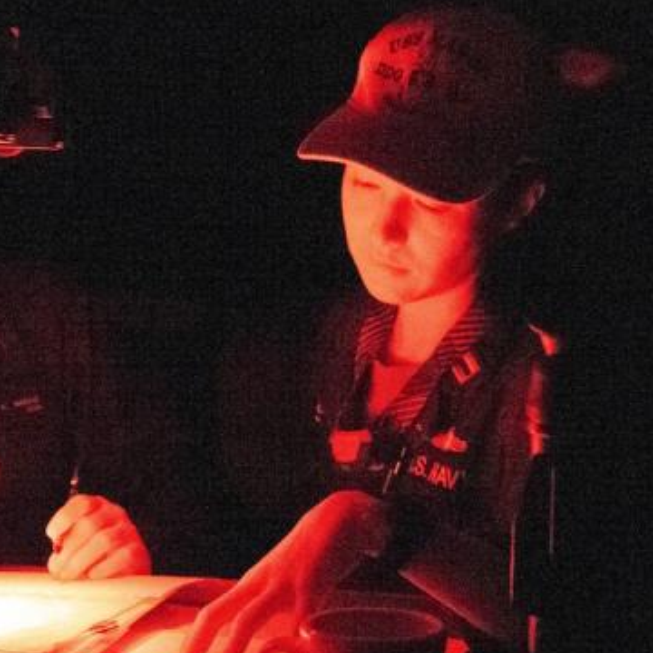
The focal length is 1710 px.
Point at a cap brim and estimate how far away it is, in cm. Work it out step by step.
Pixel: (398, 153)
Opposite edges: (312, 127), (497, 182)
Apparent span = √((497 − 312)² + (182 − 127)²) = 193 px
Real span ≈ 19.1 cm
Distance from the camera = focal length × real span / apparent span = 1710 × 19.1 / 193 = 169.2 cm
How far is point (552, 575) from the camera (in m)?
1.060
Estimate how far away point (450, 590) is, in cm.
148.3
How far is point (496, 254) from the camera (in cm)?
186.1
